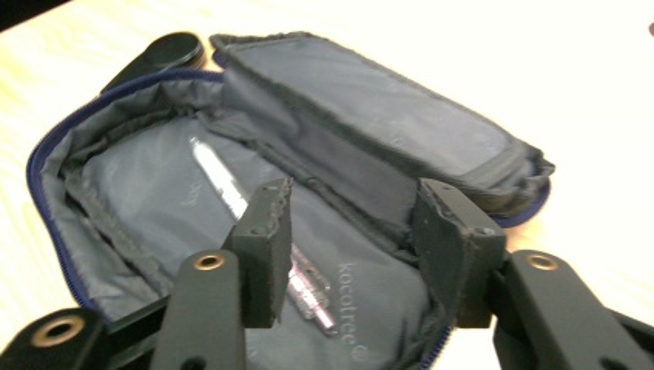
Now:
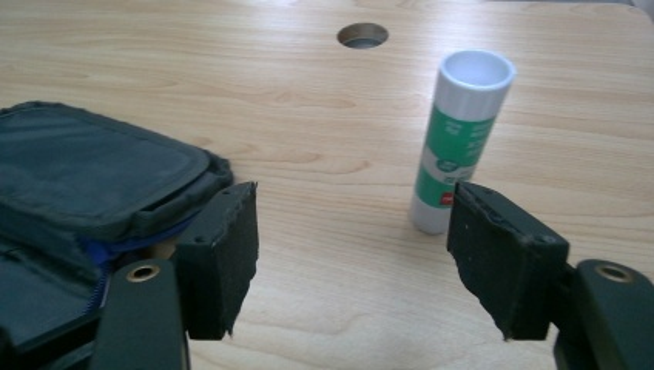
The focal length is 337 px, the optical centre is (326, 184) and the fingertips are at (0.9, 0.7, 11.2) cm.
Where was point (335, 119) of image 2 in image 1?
out of view
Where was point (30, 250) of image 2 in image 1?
[322, 183]
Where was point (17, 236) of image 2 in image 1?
[314, 166]
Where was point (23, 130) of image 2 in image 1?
[314, 58]
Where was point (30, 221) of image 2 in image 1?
[363, 155]
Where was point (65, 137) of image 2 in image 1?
[359, 77]
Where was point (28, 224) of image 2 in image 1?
[356, 158]
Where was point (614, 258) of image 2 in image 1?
out of view
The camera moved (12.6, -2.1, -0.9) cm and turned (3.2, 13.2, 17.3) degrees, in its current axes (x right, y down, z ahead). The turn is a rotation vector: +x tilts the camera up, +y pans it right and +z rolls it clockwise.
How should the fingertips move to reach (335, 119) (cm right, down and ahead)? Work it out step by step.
Match in image 1: out of view, so can't triangulate
Depth ≈ 25.1 cm
Right of the camera = (x - centre x) · depth / focal length = (335 - 326) · 25.1 / 337 = 0.7 cm
Down from the camera = (y - centre y) · depth / focal length = (119 - 184) · 25.1 / 337 = -4.8 cm
From the fingertips = (right, down, depth) - fingertips = (0.7, -4.8, 25.1) - (0.9, 0.7, 11.2) = (-0.2, -5.5, 13.9) cm
Between the fingers? no
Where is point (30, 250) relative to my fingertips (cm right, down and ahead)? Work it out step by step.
Match in image 1: (322, 183)
Lens distortion: small
Without the rotation = (322, 183) rotated by (-3.2, -13.2, -17.3) degrees = (247, 215)
Disparity in x = 247 - 30 = 217 px
Pixels from centre = 247 - 326 = -79 px
Depth = (focal length · move right - pixels from centre · move ahead) / disparity = (337 · 12.6 - (-79) · (-0.9)) / 217 = (4246.2 - 71.1) / 217 = 4175.1 / 217 = 19.2 cm
Right of the camera ≈ -17.1 cm
Down from the camera ≈ 3.8 cm
From the fingertips = (right, down, depth) - fingertips = (-17.1, 3.8, 19.2) - (0.9, 0.7, 11.2) = (-18.0, 3.1, 8.0) cm
Between the fingers? no
